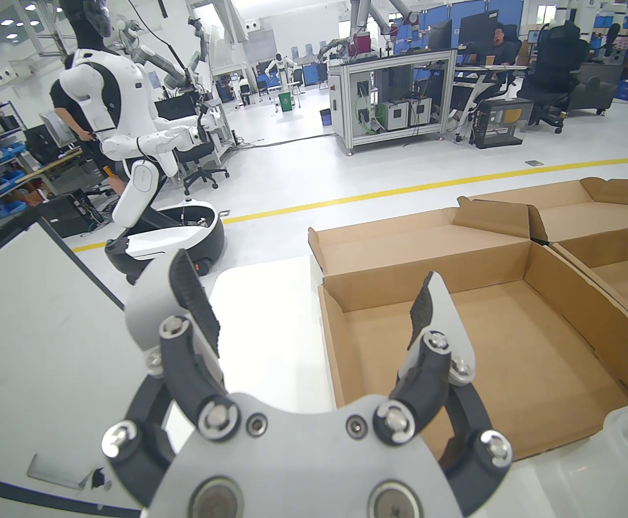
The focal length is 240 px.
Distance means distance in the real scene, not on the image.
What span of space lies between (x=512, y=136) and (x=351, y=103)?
1834 mm

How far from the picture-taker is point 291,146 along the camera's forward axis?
11.359 ft

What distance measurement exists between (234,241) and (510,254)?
5.784 feet

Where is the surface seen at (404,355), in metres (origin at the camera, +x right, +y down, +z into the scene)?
(0.124, 0.117, 0.292)

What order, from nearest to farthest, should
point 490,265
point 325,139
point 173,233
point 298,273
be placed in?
1. point 490,265
2. point 298,273
3. point 173,233
4. point 325,139

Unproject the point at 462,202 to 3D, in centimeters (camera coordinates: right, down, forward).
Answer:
(33.7, -12.8, 49.3)

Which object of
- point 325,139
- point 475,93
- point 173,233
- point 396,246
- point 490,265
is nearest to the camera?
point 490,265

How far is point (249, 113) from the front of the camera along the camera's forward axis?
5392mm

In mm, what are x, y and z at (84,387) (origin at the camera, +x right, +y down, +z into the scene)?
(-404, 229, 399)

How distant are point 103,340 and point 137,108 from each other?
1.222 m

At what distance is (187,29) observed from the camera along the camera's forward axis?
10.954 ft

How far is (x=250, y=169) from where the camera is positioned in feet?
9.940

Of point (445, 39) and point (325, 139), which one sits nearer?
point (445, 39)

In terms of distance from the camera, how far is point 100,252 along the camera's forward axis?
2.095m

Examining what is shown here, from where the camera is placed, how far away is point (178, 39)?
3396 millimetres

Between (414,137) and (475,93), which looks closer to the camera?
(475,93)

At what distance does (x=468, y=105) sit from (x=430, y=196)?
150.2 cm

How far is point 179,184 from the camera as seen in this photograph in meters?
3.036

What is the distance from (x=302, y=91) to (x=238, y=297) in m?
6.966

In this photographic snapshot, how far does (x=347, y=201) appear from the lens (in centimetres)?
202.9

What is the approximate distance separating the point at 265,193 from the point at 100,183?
2743 millimetres

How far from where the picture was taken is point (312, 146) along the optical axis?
3.252 meters

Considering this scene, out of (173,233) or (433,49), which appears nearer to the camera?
(173,233)
